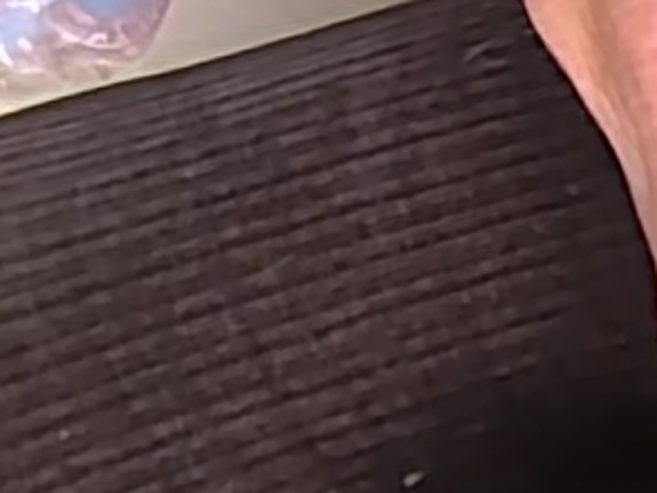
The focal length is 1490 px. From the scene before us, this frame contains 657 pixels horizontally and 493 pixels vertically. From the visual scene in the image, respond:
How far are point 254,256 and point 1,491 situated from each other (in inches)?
2.42

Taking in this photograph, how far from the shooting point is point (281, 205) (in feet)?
0.895

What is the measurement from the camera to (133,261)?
270mm

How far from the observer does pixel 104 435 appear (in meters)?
0.270

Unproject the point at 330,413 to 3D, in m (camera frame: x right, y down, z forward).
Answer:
(0.000, 0.030, 0.272)

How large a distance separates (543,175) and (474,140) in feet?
0.047

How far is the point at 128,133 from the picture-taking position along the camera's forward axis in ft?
0.933

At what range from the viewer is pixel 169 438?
0.270 m

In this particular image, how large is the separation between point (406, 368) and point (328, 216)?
3.1cm

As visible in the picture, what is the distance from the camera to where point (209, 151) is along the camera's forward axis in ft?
0.913

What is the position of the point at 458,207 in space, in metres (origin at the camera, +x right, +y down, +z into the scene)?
(0.024, -0.007, 0.273)

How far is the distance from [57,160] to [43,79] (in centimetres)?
49.5

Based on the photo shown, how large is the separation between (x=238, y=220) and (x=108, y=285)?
26 millimetres

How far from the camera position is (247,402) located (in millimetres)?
270

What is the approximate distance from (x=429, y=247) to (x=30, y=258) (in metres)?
0.072

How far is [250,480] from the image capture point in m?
0.274

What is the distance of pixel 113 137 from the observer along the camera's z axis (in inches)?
11.19

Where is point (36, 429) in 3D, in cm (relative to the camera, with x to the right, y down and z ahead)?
(-5.2, 3.2, 26.9)
